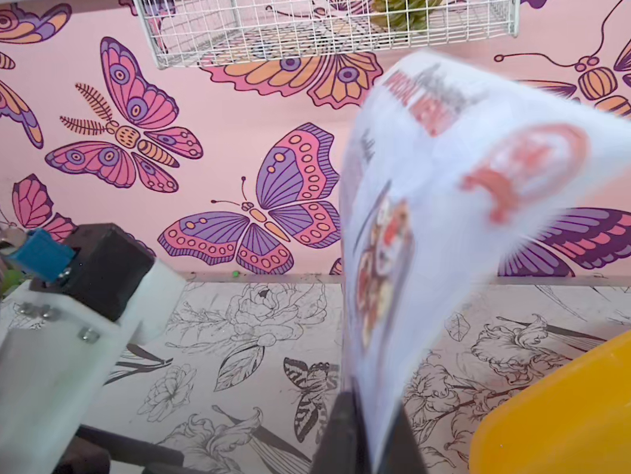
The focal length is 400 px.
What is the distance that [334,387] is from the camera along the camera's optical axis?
0.457m

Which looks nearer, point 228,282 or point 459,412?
point 459,412

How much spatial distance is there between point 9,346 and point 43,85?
52.7 centimetres

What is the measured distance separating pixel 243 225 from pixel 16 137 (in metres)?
0.348

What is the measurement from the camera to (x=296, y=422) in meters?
0.439

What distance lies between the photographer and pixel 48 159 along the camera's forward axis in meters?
0.641

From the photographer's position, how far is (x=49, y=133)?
0.612 m

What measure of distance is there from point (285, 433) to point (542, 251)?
381 mm

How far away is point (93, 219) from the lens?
68.4 centimetres

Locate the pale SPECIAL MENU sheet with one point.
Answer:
(452,204)

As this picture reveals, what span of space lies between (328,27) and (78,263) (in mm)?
367

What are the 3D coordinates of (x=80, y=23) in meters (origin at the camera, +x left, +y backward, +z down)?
(0.285, -0.508, -0.246)

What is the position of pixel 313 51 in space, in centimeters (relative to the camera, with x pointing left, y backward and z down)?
(0.1, -42.6, -19.0)

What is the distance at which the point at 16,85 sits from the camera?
0.582 meters

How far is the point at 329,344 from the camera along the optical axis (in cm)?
50.2

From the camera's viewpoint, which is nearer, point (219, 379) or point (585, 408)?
point (585, 408)

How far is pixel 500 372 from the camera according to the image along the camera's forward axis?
1.407 feet

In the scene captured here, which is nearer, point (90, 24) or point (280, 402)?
point (280, 402)
